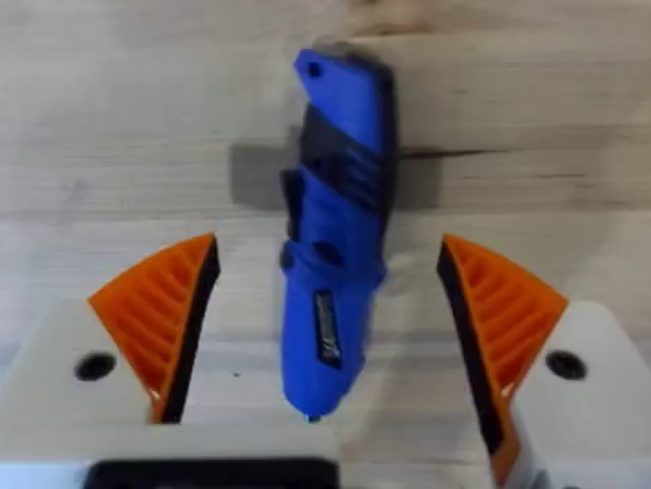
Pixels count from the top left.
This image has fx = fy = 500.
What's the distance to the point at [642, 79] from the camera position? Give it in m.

0.228

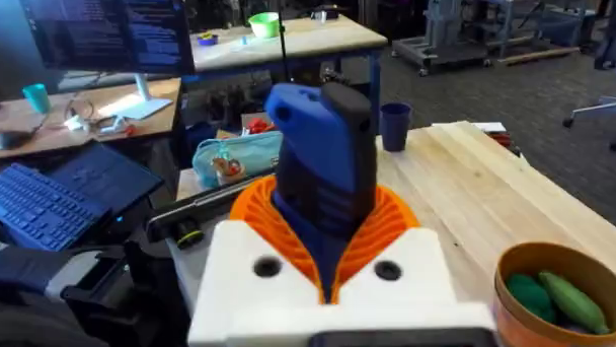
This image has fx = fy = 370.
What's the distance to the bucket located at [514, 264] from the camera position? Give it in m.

0.479

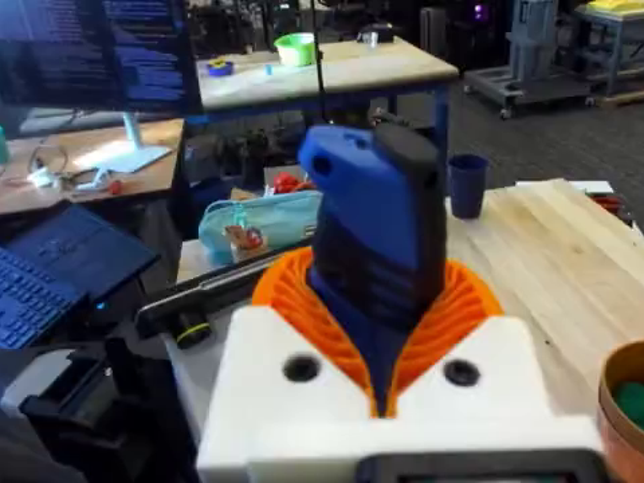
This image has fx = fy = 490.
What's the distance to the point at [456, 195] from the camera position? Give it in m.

0.870

